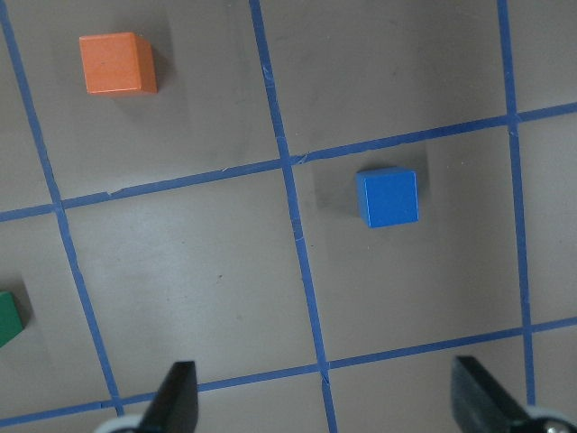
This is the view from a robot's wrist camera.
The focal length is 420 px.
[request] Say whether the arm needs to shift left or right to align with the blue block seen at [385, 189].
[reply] The blue block seen at [385, 189]? right.
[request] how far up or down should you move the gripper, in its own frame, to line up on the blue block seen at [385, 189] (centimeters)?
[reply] Roughly 6 cm up.
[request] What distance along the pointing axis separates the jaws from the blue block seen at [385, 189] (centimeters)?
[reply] 23 cm ahead.
